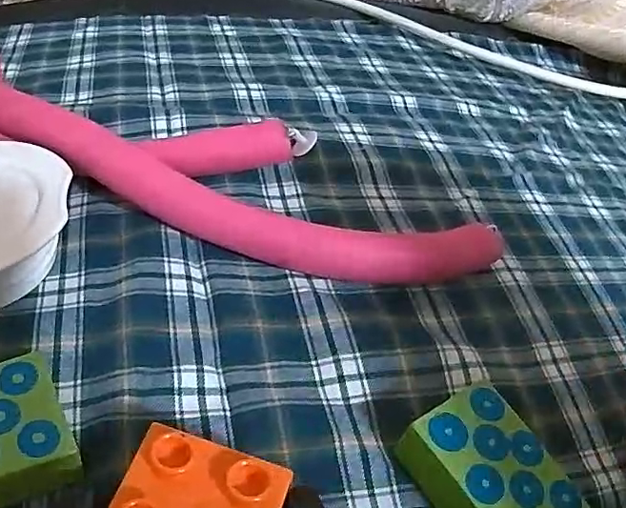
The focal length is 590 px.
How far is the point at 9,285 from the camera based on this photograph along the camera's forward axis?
14.6 centimetres

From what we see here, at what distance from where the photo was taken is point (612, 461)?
154 mm

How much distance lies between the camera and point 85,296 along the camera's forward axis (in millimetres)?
158

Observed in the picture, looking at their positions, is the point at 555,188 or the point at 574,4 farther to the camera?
the point at 574,4

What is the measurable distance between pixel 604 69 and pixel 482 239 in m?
0.310

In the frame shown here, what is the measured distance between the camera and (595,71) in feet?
1.324

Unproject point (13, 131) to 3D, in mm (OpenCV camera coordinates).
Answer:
(-98, -45, 177)

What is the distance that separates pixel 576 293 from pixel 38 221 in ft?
0.608

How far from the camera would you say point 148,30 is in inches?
11.90

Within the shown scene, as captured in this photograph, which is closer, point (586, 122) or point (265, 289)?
point (265, 289)

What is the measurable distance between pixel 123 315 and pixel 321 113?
14.2 centimetres

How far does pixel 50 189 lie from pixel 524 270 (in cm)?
16.4

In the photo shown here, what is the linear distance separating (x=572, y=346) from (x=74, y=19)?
11.94 inches

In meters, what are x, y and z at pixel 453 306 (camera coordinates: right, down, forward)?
(0.046, 0.016, 0.186)

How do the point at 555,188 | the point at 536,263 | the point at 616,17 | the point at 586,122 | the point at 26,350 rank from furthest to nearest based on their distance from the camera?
the point at 616,17, the point at 586,122, the point at 555,188, the point at 536,263, the point at 26,350

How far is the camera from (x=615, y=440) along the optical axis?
0.523ft

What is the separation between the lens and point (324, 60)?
11.97 inches

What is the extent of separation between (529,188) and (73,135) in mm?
189

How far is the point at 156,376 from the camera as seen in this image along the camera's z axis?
0.468ft

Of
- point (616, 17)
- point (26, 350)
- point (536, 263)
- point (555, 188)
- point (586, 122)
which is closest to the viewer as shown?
point (26, 350)

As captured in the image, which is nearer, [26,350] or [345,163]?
[26,350]

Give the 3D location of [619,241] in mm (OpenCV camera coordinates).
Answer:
(140, -11, 241)

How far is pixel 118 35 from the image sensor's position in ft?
0.961
